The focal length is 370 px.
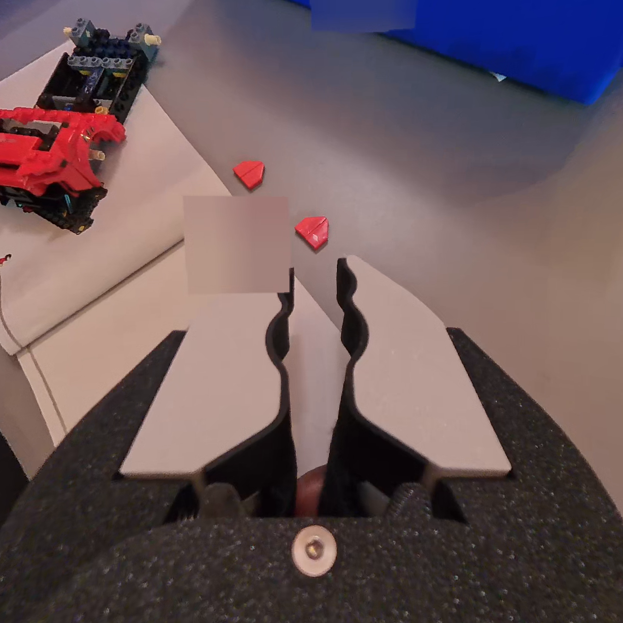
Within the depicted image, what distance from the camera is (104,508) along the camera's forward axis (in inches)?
2.39

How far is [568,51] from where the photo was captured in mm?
155

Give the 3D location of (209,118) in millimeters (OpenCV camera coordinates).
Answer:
(-59, -113, 213)

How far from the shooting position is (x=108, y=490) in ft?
0.21

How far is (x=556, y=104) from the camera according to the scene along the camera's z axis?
184 millimetres

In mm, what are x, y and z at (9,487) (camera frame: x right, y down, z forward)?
(-121, 70, 156)

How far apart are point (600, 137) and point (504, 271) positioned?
89 millimetres

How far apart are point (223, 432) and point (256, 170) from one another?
0.16m

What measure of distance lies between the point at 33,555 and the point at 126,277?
0.15 metres

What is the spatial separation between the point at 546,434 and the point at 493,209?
133 millimetres

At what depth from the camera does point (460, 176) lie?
0.591 ft

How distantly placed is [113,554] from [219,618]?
0.02 metres

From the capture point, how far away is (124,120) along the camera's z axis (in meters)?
0.22

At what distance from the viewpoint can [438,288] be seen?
0.17m

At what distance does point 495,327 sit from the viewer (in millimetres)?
157

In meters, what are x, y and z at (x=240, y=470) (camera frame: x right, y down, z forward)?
(-0.013, 0.029, 0.070)

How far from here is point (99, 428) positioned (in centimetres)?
7.3

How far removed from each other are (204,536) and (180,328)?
133 millimetres
